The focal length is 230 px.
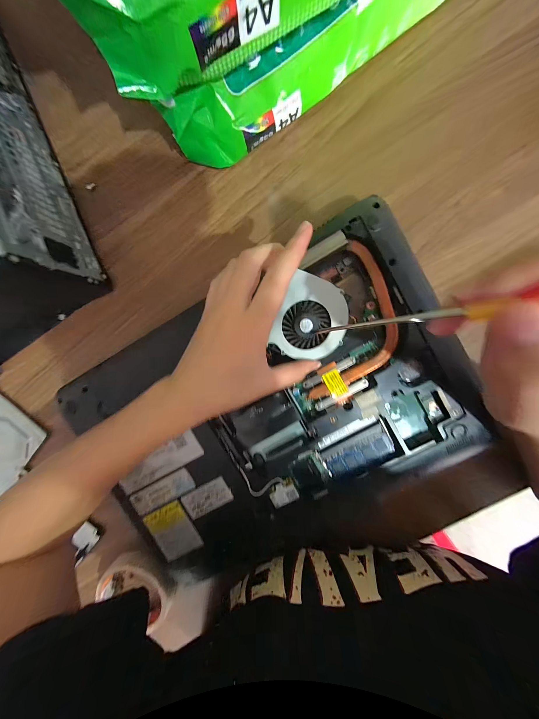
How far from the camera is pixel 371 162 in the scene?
0.24m

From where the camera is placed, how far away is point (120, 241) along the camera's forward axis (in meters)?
0.25

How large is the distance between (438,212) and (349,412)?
8.61 inches

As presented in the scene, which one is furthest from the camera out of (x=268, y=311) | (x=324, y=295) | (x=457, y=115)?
(x=457, y=115)

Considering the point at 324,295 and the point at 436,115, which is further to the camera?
the point at 436,115

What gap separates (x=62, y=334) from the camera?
26.1 cm

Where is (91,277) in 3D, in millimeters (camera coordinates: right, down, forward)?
(-177, -82, 229)

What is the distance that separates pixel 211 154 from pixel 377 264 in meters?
0.19

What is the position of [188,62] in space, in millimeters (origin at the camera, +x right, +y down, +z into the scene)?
(-52, -191, 148)

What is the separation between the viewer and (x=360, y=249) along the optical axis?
0.21 meters

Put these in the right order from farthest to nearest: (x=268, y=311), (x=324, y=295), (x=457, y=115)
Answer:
(x=457, y=115)
(x=324, y=295)
(x=268, y=311)

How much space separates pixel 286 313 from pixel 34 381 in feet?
1.02

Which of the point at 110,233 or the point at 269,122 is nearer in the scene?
the point at 269,122

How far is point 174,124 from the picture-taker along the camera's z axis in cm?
19.5

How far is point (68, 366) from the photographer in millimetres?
267

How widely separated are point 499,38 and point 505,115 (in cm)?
6.4

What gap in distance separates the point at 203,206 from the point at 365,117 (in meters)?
0.19

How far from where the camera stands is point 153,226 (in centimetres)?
24.7

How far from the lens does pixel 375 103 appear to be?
22.8 centimetres

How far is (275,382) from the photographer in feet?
0.61

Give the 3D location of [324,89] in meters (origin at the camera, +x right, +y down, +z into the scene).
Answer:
(0.051, -0.247, 0.210)

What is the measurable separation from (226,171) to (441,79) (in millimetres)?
222

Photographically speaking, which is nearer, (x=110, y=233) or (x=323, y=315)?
(x=323, y=315)
